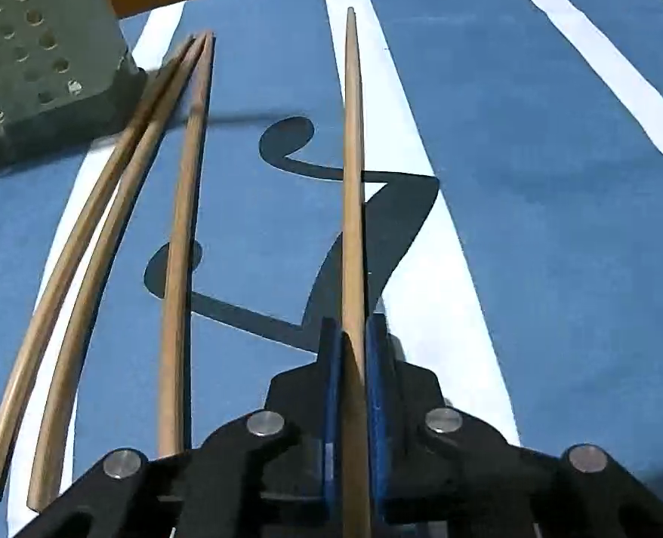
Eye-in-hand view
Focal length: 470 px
Checking the single chopstick @ 353,178 against point 377,282, the one with less depth is point 377,282.
Weighing point 394,209 against point 72,98 for camera distance, the nearer is point 394,209.
The depth of the blue tablecloth @ 620,178 is 15.2 cm.
Relative to the camera, point 507,116 sits at a depth of 18.0 cm.
From where the picture was taken, point 125,420 is about 12.9 cm away.
